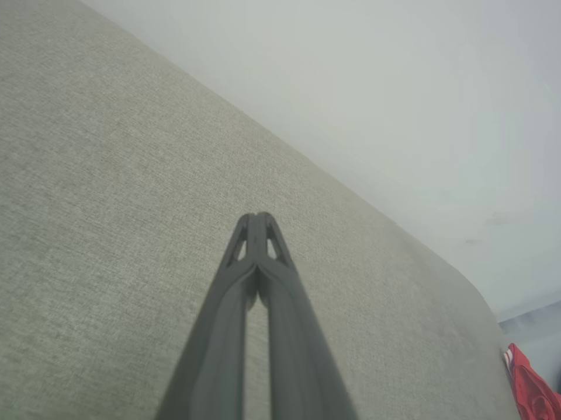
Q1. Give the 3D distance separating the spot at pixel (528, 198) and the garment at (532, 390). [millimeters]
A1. 488

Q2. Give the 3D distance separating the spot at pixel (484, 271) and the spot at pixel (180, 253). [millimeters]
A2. 1022

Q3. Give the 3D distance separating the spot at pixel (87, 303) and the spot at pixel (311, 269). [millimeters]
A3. 190

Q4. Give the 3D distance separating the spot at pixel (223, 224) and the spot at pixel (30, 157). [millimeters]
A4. 140

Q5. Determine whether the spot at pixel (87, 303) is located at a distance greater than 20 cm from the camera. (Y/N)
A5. N

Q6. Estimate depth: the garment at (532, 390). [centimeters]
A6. 42.9

